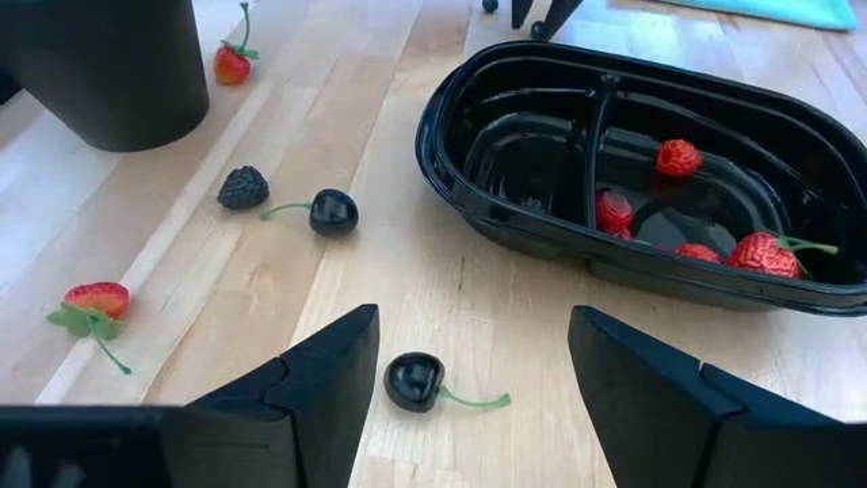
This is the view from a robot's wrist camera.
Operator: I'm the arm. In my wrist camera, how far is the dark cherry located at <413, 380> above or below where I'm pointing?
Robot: Down 57 mm.
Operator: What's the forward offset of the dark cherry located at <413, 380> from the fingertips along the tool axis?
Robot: 54 mm.
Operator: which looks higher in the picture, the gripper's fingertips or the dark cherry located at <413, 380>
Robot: The gripper's fingertips.
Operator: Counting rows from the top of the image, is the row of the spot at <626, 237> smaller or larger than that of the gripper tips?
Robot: Smaller.
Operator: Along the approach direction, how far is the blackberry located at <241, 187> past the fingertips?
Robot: 138 mm.
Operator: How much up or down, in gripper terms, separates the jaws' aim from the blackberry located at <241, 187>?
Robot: Up 5 mm.
